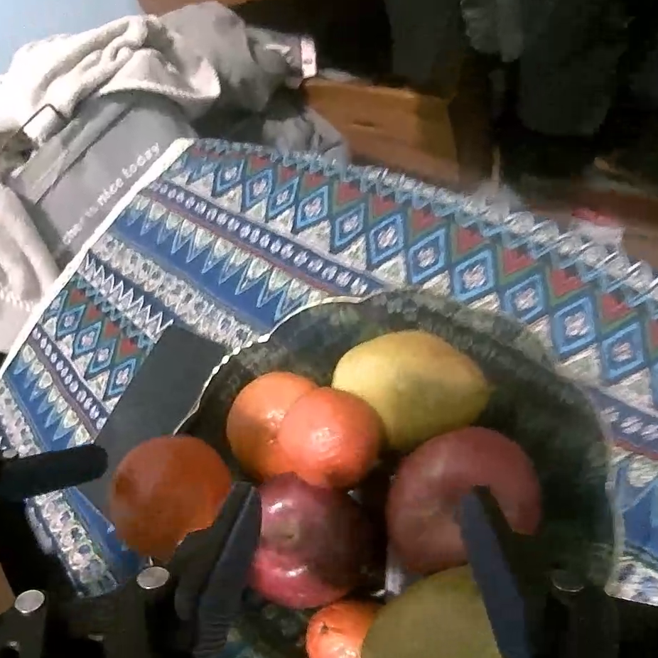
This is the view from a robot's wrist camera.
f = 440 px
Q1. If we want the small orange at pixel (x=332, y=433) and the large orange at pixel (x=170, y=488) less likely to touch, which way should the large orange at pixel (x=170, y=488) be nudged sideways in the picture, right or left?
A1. left

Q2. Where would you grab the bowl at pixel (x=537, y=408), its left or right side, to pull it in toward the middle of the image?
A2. left

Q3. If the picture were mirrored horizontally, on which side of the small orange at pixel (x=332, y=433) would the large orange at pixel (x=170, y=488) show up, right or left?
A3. right

